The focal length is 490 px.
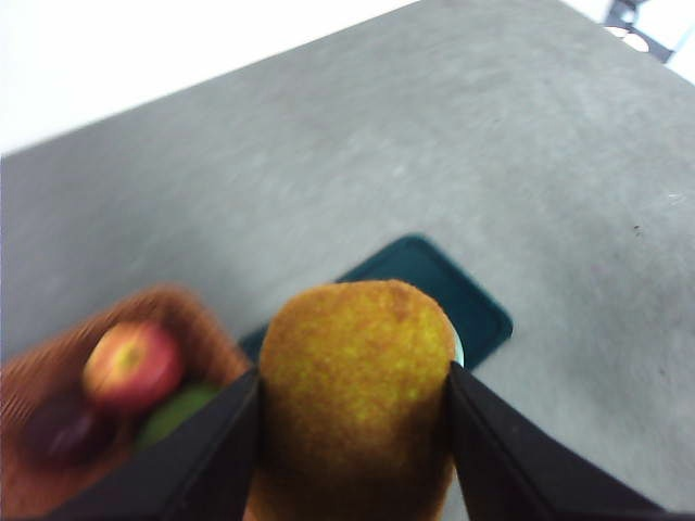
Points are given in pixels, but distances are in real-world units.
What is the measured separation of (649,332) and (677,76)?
1.752 feet

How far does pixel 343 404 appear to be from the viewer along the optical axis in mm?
101

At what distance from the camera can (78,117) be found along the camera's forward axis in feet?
2.01

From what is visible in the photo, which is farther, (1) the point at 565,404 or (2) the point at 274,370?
(1) the point at 565,404

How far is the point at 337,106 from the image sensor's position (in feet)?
2.28

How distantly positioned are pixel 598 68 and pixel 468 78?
0.24 m

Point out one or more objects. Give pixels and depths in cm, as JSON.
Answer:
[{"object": "dark grey matte desk", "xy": [326, 174], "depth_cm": 62.4}, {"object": "small rounded orange-brown fruit", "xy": [357, 384], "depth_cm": 10.2}]

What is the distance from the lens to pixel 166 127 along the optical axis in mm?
635

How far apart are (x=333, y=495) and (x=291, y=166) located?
21.82 inches

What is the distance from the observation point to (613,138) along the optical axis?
28.64 inches

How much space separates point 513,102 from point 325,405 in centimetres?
73.9

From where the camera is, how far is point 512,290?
0.56 m

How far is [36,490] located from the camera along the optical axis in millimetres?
375

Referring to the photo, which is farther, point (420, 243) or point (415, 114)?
point (415, 114)

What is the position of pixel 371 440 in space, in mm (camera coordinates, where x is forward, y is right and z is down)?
(100, 3, 36)

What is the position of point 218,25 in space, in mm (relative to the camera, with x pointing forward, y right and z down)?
(657, -182, -313)

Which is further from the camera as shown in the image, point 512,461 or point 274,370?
point 274,370

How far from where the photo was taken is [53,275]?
1.647 ft
